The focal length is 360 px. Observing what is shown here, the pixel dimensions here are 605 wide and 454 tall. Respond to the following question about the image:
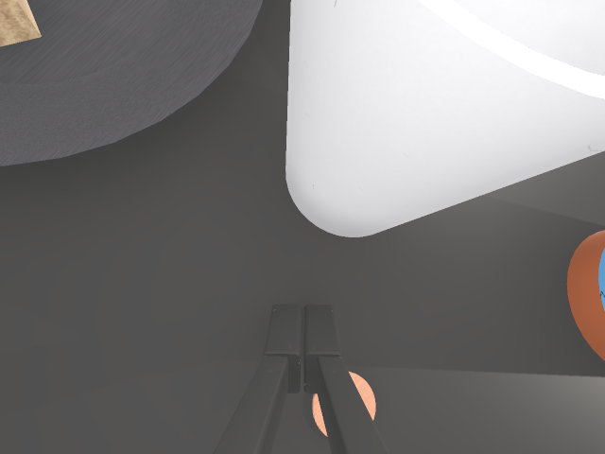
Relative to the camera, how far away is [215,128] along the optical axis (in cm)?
15.3

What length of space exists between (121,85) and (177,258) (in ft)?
0.23

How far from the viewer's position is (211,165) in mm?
148

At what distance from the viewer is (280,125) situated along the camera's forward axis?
0.16 metres

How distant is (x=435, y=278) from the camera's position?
0.497 feet

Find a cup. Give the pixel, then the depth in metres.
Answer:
(435, 102), 0.049 metres

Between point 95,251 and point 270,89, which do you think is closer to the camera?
point 95,251

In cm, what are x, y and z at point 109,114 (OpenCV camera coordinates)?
(-6.9, -4.0, 13.0)

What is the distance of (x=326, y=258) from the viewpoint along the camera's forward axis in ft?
0.48

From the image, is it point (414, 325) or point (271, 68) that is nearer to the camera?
point (414, 325)

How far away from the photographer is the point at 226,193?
146mm

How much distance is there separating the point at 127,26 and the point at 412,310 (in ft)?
0.55

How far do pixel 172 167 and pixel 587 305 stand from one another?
17.9cm

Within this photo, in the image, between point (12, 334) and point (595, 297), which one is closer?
point (12, 334)

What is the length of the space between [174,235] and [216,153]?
38mm

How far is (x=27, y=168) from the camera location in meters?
0.14

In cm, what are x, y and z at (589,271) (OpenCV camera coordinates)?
(12.0, 1.9, 15.2)

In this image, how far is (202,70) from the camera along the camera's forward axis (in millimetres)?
137
